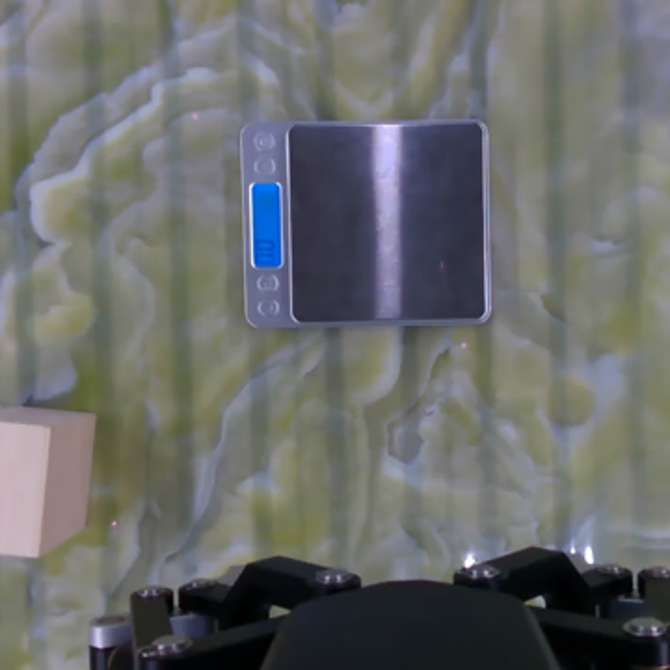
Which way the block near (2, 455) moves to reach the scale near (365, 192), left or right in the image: right.
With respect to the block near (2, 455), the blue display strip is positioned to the right in the frame.
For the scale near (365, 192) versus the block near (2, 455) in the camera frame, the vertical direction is up.
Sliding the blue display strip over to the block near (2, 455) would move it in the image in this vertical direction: down.
